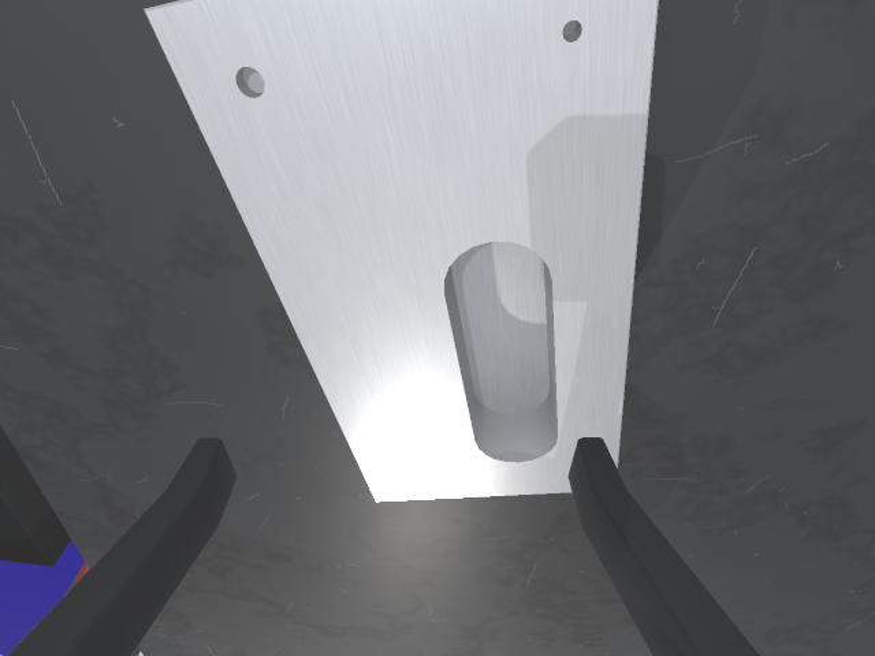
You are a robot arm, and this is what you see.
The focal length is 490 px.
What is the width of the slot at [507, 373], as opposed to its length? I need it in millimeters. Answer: 34 millimetres
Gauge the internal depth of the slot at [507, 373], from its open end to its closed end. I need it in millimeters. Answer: 28 millimetres
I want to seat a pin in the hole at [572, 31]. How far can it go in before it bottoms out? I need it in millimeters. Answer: 8 millimetres
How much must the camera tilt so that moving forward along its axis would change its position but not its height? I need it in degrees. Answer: 50 deg
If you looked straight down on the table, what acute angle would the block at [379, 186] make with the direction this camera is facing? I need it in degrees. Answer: 14 deg
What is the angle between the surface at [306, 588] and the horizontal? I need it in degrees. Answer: 0 deg
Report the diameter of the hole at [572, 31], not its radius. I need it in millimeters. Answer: 4 millimetres
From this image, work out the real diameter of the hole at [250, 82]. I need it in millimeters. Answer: 7 millimetres
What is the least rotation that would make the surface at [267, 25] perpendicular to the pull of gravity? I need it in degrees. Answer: 0 deg
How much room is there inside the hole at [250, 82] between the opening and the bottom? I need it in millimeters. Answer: 5 millimetres
